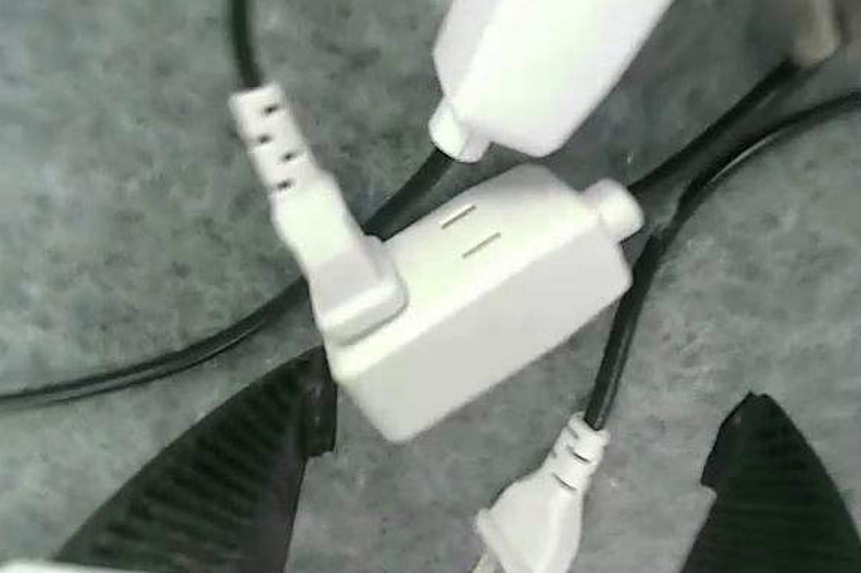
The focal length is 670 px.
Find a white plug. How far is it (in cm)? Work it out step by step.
Pixel: (528, 531)
Opposite edges: (493, 505), (581, 527)
Size in pixels = sqrt((581 - 493)^2 + (527 - 505)^2) = 91 px
Actual size: about 2.0 cm
Depth = focal length * actual size / size in pixels = 670 * 2.0 / 91 = 14.7 cm
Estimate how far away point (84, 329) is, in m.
0.14
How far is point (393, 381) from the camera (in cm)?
11.5
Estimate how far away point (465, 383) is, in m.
0.12
